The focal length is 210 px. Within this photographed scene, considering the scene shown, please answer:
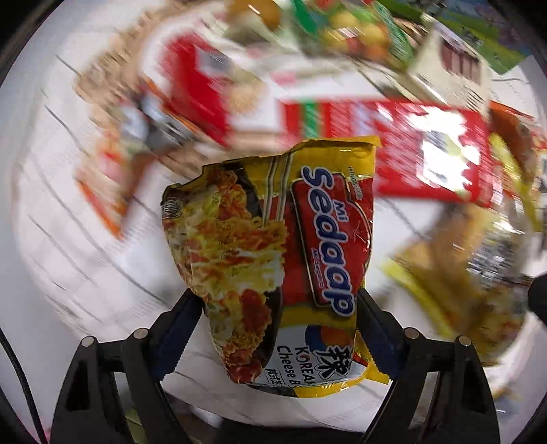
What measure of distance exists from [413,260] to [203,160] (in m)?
0.157

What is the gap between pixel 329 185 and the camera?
87 millimetres

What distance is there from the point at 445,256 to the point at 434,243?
13 mm

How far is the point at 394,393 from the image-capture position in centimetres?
3.7

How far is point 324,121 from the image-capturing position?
0.374ft

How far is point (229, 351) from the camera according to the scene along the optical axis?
0.091 metres

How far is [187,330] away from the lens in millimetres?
84

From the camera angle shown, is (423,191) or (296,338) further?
(423,191)

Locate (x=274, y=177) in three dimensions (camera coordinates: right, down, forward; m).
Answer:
(0.000, -0.024, 0.090)

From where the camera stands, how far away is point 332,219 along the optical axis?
0.087 meters

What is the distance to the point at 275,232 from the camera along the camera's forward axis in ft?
0.293

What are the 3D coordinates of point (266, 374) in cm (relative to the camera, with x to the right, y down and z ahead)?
(-0.5, 7.4, 9.0)

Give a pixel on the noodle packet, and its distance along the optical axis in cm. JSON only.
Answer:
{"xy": [274, 260], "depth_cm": 8.9}

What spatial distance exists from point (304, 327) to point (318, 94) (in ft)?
0.436

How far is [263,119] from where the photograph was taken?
0.392ft

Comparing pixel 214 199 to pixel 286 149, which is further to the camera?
pixel 286 149

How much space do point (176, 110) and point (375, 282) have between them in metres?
0.189
